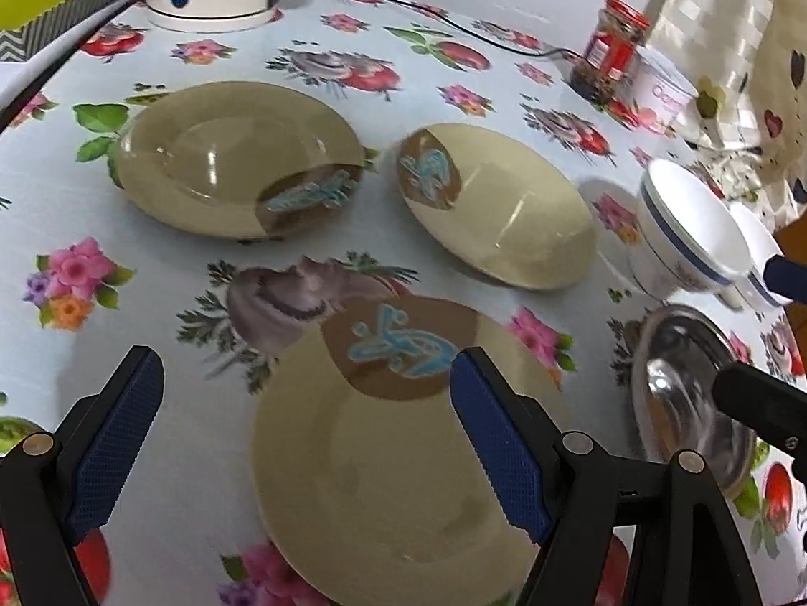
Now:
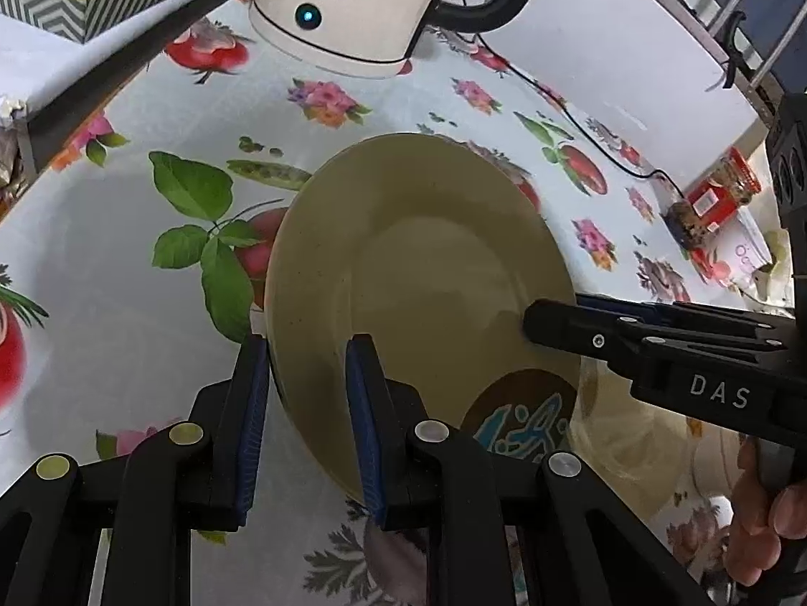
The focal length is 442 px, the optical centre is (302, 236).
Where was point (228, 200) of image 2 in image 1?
[125, 118]
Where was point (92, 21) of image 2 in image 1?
[29, 42]
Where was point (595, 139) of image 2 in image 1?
[481, 34]
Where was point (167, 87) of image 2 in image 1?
[84, 70]
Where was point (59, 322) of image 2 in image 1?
[17, 203]
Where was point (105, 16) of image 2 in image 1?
[37, 37]
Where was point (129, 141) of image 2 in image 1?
[59, 103]
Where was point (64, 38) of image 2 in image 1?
[12, 61]
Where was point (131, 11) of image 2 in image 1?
[58, 31]
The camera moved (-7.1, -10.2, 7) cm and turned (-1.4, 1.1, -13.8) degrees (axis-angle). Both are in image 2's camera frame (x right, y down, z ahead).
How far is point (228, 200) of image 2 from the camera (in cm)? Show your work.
In image 1: (125, 118)
Lens distortion: too large to triangulate
Estimated depth ≈ 21.8 cm
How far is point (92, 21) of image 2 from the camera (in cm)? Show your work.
In image 1: (29, 42)
Lens distortion: too large to triangulate
Estimated depth ≈ 25.8 cm
